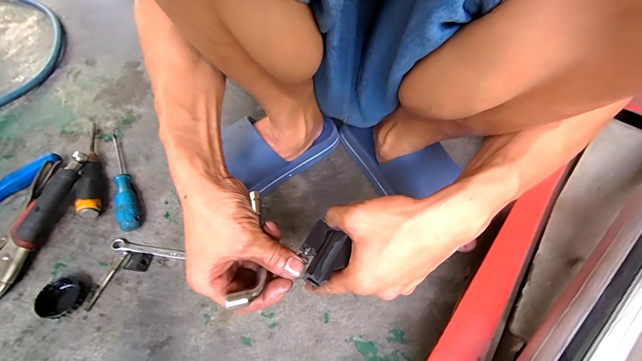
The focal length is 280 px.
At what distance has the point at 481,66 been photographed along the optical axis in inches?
6.14

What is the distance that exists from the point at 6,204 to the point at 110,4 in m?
0.65

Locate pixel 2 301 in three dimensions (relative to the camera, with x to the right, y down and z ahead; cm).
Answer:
(-38.0, 14.5, 33.3)

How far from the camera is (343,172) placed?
18.75 inches

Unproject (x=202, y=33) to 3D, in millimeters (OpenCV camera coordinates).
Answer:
(-84, -104, 197)

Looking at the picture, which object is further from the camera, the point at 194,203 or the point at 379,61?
the point at 379,61

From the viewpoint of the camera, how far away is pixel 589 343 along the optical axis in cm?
24.0

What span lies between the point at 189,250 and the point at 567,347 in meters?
0.34

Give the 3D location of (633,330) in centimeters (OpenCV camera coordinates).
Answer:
(26.8, 12.9, 23.9)

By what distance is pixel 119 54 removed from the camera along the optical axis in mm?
632

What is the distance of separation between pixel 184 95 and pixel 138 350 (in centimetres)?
29.1

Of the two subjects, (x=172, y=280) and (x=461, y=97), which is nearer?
(x=461, y=97)

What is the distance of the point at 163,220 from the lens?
0.41m

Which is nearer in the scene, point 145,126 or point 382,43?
point 382,43

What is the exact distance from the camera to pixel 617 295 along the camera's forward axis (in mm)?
254

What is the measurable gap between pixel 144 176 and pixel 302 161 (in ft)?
0.84

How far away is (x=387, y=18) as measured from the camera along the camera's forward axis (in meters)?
0.23

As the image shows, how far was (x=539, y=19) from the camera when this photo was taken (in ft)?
0.41

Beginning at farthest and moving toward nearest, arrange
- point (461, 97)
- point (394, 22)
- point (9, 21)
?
point (9, 21), point (394, 22), point (461, 97)

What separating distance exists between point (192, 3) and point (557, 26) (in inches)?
7.59

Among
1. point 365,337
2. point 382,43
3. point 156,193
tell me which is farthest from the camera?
point 156,193

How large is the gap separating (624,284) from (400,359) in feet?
0.75

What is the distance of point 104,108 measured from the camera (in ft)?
1.72
